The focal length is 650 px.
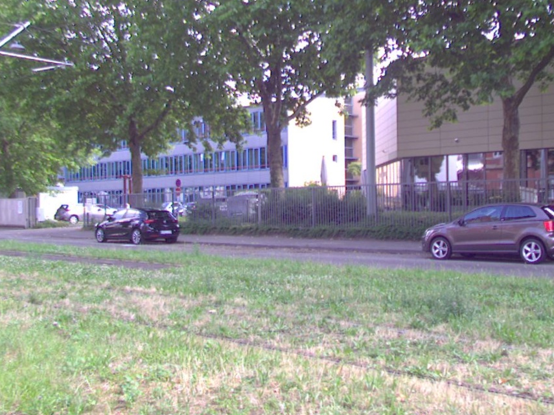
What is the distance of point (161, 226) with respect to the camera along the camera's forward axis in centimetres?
2584

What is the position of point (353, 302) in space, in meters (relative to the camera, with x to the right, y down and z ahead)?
(1.05, 1.24, 8.72)

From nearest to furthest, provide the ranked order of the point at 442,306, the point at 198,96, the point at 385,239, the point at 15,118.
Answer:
1. the point at 442,306
2. the point at 385,239
3. the point at 198,96
4. the point at 15,118

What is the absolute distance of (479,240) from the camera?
15.6 m

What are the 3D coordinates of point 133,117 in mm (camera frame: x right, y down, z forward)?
(-7882, -4842, 36515)

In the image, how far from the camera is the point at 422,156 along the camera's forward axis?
3051 centimetres

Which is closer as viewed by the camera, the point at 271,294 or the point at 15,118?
the point at 271,294

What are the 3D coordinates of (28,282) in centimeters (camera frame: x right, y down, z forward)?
(-457, 134, 1232)

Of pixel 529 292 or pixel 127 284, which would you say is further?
pixel 127 284

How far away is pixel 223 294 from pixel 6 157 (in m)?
40.6

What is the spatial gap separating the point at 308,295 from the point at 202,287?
203cm

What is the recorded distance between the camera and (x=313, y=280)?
11.4m

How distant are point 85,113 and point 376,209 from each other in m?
18.7

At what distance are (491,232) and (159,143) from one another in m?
27.0

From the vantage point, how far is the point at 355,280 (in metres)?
11.1

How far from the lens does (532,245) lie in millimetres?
14582

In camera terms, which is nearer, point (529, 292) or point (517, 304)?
point (517, 304)

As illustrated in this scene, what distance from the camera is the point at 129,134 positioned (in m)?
36.4

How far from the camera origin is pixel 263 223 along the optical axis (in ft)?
92.3

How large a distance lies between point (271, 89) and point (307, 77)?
4163 millimetres

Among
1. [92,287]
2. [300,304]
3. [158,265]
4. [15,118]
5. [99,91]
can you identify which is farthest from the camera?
[15,118]

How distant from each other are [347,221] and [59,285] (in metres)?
15.2

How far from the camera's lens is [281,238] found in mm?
26437
